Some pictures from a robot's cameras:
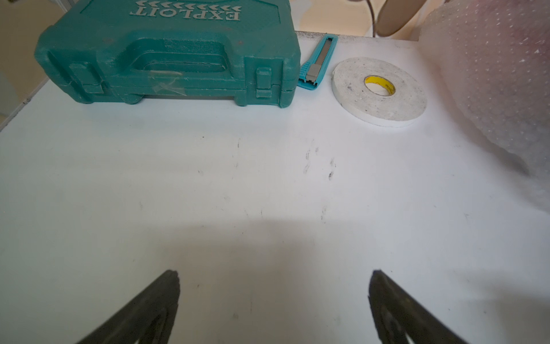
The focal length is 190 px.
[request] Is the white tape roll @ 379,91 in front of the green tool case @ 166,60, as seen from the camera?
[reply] nope
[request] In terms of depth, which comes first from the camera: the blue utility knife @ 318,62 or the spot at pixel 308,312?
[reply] spot at pixel 308,312
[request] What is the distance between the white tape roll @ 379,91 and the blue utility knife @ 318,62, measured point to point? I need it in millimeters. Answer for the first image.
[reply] 92
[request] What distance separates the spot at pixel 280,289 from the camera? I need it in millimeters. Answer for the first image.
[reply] 136
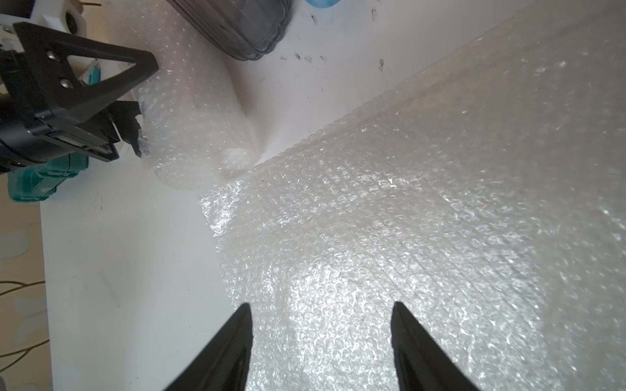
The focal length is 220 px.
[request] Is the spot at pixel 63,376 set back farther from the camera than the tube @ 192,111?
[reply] yep
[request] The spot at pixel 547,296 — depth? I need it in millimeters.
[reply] 146
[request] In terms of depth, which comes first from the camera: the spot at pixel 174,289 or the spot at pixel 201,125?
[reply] spot at pixel 201,125
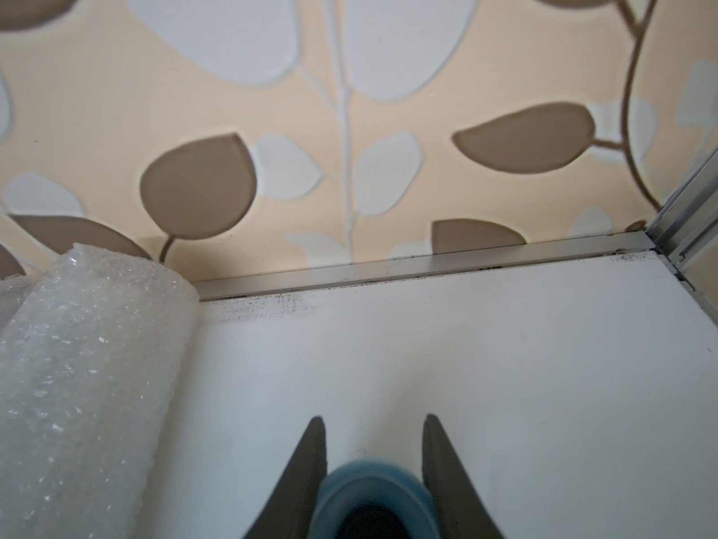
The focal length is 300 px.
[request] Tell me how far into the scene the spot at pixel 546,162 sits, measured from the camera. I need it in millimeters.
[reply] 242
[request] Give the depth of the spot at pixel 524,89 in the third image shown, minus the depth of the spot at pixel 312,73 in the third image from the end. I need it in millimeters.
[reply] -48
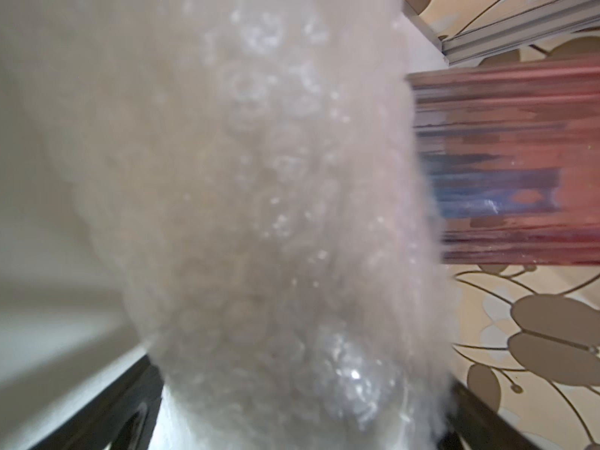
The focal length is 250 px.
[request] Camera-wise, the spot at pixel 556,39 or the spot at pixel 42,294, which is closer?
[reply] spot at pixel 42,294
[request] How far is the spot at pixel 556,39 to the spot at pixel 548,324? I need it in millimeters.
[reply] 424
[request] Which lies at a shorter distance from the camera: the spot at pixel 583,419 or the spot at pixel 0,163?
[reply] spot at pixel 0,163
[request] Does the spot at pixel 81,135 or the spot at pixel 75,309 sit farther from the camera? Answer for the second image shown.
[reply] spot at pixel 75,309
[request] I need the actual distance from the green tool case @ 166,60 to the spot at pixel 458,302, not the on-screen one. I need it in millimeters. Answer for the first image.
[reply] 332
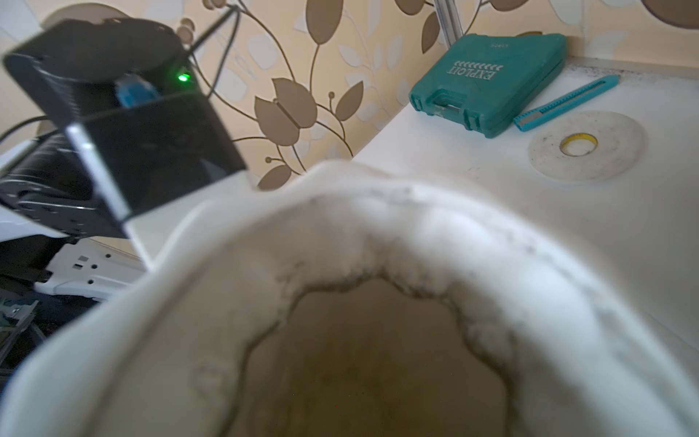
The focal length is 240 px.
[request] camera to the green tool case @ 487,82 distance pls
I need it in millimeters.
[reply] 453
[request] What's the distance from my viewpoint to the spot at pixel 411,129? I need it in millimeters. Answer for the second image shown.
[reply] 183
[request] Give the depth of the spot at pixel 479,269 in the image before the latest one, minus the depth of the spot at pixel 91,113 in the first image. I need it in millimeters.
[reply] 298
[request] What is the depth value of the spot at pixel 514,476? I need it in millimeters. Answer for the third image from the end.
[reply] 181
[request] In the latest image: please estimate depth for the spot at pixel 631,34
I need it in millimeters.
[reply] 371
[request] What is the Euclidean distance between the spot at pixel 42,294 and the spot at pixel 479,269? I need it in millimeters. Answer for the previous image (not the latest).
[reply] 609
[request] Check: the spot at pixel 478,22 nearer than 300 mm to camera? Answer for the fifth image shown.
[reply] nope
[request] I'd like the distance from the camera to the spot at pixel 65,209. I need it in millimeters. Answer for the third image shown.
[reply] 236
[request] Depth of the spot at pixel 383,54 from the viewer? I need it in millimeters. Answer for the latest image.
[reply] 640
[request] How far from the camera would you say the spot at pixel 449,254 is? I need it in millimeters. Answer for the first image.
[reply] 156
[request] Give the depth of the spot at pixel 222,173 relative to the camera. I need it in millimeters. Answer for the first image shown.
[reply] 180
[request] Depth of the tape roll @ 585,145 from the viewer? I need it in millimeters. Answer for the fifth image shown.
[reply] 351
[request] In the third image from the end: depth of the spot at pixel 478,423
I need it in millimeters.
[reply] 200
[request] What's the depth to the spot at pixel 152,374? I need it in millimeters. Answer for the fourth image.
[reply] 85
